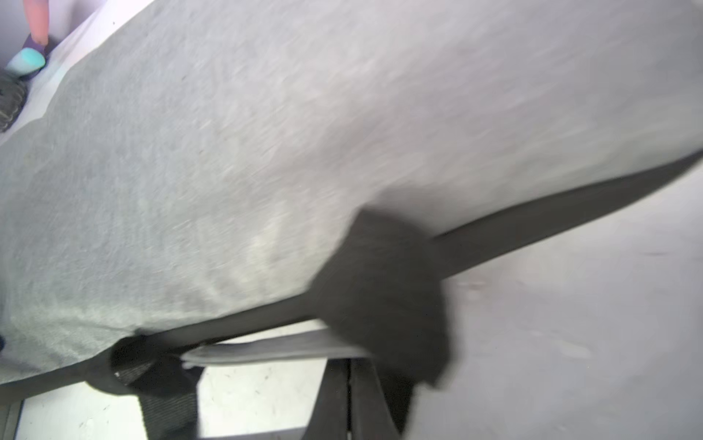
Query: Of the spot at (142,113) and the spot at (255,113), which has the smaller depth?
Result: the spot at (255,113)
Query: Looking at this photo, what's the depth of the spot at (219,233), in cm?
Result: 10.8 cm
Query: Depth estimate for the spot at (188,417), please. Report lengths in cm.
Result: 14.6 cm
